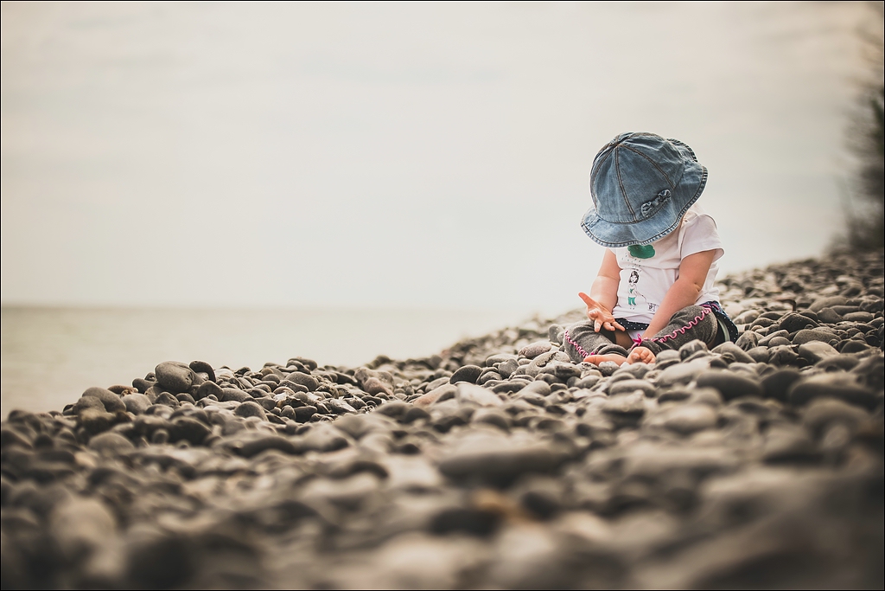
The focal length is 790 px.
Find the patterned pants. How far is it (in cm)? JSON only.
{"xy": [659, 342], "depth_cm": 161.5}
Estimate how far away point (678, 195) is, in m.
1.689
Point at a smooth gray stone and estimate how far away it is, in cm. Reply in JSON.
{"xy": [500, 462], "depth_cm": 98.0}
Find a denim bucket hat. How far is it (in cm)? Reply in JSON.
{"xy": [640, 189], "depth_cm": 168.6}
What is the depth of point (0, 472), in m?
1.110
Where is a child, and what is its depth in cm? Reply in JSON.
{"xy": [650, 255], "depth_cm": 175.2}
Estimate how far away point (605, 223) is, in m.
1.778
